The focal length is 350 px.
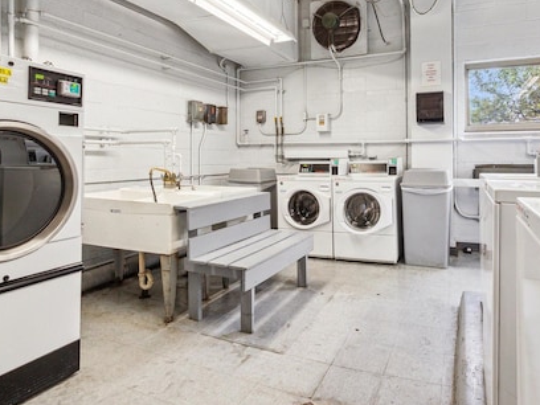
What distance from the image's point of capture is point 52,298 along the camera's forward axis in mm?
1968

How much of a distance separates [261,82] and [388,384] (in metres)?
4.20

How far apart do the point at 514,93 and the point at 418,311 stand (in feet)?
9.45

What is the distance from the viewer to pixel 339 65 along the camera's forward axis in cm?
435

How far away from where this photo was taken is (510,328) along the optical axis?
41.8 inches

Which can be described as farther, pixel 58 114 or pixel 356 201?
pixel 356 201

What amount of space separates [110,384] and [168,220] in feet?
3.11

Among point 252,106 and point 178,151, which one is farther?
point 252,106

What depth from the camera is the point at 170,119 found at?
404cm

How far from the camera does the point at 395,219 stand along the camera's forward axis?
3564 mm

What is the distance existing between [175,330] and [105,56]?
8.25 feet

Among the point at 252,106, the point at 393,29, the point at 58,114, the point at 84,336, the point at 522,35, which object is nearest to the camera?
the point at 58,114

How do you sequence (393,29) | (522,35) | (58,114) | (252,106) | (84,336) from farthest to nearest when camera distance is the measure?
(252,106)
(393,29)
(522,35)
(84,336)
(58,114)

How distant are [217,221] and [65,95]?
123 centimetres

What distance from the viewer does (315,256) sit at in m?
4.08

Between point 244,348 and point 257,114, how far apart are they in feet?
11.5

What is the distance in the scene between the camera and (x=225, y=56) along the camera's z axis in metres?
4.47

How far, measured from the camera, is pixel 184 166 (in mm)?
4250

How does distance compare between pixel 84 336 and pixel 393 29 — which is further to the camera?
pixel 393 29

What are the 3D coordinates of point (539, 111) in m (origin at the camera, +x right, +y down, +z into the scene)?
(3.05, -1.02, 3.43)

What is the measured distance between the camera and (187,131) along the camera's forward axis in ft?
14.1

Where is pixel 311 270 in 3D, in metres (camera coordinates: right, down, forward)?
(0.46, 0.70, 3.67)

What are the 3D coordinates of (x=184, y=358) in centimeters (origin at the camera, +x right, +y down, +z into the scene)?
(-47, 89, 221)
